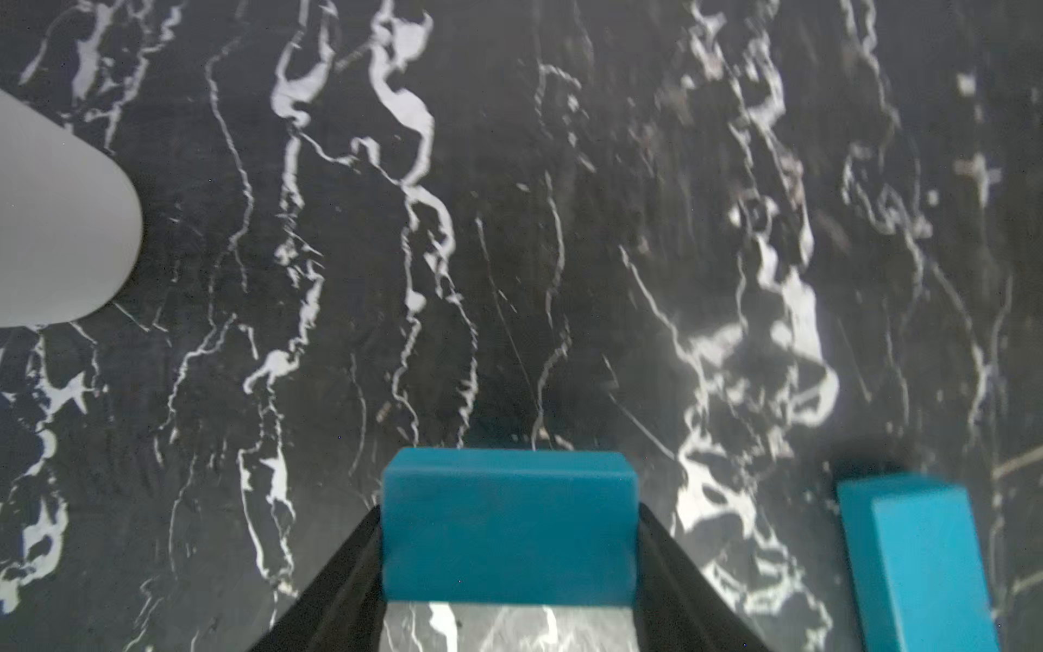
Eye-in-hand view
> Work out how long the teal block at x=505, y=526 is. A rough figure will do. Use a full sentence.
In real life, the teal block at x=505, y=526 is about 0.06 meters long.
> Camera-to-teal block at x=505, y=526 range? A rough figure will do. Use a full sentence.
The teal block at x=505, y=526 lies at roughly 0.08 meters from the camera.
